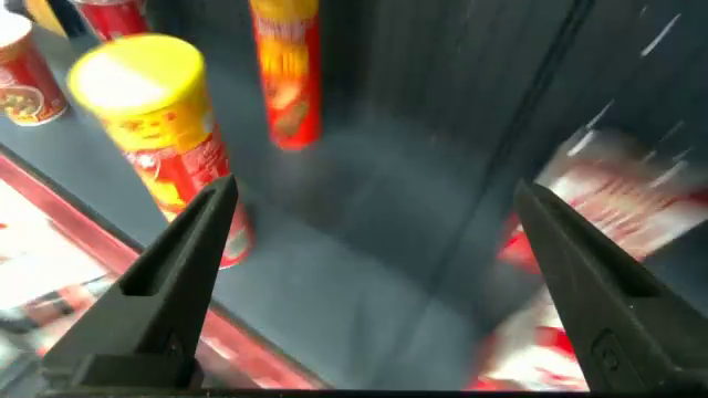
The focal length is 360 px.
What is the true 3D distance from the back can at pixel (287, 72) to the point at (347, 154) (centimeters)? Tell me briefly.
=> Straight line: 12.8 centimetres.
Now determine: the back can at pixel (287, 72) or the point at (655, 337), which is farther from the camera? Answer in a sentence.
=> The back can at pixel (287, 72) is the more distant one.
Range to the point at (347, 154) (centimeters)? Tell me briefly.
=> Approximately 46.7 centimetres.
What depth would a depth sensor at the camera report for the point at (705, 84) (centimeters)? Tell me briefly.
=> Looks like 28.8 centimetres.
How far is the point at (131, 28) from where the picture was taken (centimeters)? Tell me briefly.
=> Maybe 52.2 centimetres.
